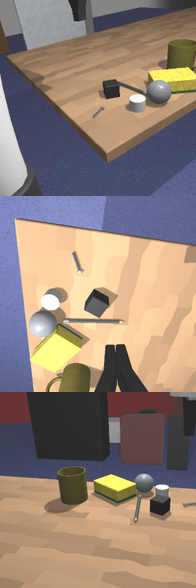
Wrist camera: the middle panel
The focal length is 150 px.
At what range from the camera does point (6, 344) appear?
1.230 m

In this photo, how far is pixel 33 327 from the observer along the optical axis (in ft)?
1.007

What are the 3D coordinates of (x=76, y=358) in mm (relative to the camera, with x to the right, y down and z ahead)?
(-59, 178, 422)

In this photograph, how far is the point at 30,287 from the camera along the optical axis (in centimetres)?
32.6

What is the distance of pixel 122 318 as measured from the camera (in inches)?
14.14

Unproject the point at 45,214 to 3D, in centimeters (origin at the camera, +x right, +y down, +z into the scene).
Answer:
(-26.9, -41.0, 81.7)

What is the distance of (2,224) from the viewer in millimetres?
842

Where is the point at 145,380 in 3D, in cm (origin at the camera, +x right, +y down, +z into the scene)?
(14.4, 26.3, 46.2)

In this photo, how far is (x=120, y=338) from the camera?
15.26 inches

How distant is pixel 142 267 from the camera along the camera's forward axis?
30.4 centimetres

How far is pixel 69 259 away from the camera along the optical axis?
299 millimetres

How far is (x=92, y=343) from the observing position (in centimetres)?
39.6
